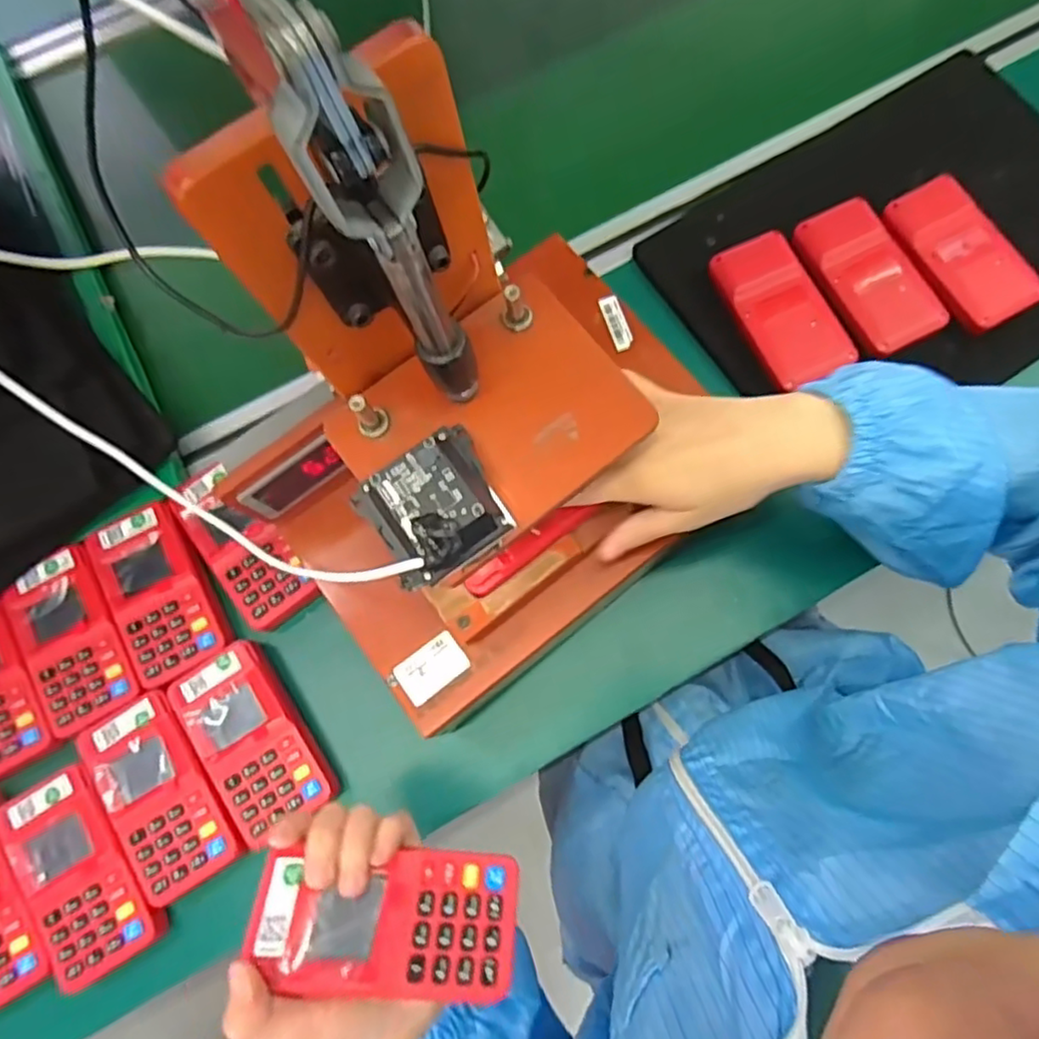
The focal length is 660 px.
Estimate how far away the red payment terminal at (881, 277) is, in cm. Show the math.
Edges: (824, 211), (916, 342)
Physical size ≈ 12.0 cm
Apparent size = √((916 − 824)² + (342 − 211)²) = 160 px
Depth = focal length × physical size ÷ apparent size = 660 × 12.0 ÷ 160 = 49.5 cm
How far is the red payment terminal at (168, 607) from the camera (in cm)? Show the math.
Edges: (122, 517), (189, 667)
Physical size ≈ 11.4 cm
Apparent size = √((189 − 122)² + (667 − 517)²) = 164 px
Depth = focal length × physical size ÷ apparent size = 660 × 11.4 ÷ 164 = 45.9 cm
